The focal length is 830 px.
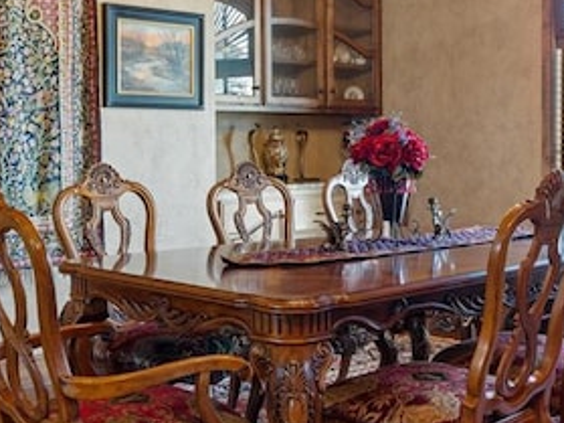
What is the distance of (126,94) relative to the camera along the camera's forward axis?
422 cm

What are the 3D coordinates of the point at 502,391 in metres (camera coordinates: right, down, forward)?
(0.55, 0.44, 2.12)

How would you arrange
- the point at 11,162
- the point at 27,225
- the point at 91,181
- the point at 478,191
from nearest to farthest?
the point at 27,225
the point at 91,181
the point at 11,162
the point at 478,191

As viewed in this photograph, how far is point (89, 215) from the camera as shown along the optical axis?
10.3 feet

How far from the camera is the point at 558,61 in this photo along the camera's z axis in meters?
4.97

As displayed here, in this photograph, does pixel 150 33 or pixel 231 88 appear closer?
pixel 150 33

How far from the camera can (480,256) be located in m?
2.79

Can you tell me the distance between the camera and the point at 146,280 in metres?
2.34

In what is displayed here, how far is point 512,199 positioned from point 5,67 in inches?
124

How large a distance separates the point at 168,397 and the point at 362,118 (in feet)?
13.3

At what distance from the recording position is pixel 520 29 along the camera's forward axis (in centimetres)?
511

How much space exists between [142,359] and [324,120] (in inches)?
138

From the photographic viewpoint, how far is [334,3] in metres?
5.71

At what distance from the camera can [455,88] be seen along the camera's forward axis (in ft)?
18.1

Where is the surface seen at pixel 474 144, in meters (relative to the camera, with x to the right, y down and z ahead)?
(1.25, -0.44, 5.45)

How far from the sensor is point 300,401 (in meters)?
2.04

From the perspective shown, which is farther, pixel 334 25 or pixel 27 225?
pixel 334 25

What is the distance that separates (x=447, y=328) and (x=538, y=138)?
152cm

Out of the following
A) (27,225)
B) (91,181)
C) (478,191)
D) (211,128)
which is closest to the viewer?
(27,225)

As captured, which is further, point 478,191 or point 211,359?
point 478,191

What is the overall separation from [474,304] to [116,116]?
231cm

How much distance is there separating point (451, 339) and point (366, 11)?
245cm

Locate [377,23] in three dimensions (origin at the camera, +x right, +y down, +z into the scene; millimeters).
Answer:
(683, -1353, 5925)
